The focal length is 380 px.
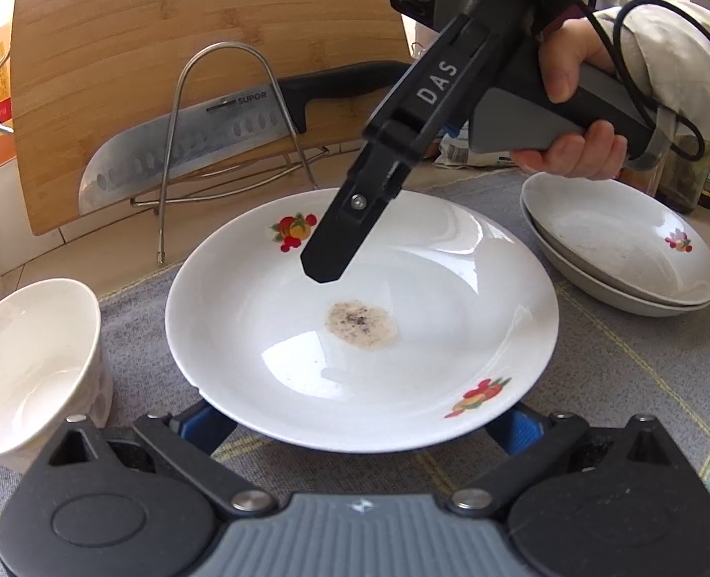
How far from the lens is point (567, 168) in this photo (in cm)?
16.6

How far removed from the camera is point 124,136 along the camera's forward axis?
0.698ft

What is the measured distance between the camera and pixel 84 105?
197 millimetres

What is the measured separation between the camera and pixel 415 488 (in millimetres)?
135

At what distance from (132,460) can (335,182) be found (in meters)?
0.32

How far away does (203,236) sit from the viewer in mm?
284

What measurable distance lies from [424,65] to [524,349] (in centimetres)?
10.9

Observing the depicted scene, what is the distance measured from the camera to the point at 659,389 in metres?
0.16

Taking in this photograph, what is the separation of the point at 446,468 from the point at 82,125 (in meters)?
0.31

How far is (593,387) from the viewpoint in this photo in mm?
167

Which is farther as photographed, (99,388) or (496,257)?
(496,257)

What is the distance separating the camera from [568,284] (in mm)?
232

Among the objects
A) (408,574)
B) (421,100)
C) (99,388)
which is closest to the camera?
(408,574)

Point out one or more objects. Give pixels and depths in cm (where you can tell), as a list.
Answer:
- white plate (366, 345): 16.7 cm
- grey mat (618, 391): 16.3 cm
- white bowl (27, 360)

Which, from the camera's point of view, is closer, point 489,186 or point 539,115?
point 539,115

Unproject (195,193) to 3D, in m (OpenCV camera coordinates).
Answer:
(-0.160, -0.096, 0.346)

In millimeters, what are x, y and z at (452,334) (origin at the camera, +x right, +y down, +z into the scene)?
(45, 21, 170)

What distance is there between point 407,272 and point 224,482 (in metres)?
0.16
